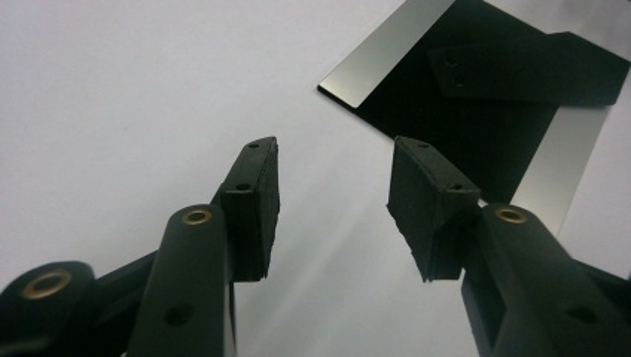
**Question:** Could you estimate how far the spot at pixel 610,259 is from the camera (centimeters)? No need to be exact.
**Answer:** Depth: 17 cm.

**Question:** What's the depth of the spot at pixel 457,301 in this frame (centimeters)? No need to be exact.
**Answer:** I'd say 15 cm.

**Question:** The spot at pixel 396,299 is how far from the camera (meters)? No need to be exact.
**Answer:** It's about 0.15 m away.

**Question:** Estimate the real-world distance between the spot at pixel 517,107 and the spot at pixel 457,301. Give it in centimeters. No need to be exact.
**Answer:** About 14 cm apart.

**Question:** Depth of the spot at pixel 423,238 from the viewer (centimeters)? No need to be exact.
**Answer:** Approximately 9 cm.

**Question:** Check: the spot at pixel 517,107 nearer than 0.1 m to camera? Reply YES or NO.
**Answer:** NO.

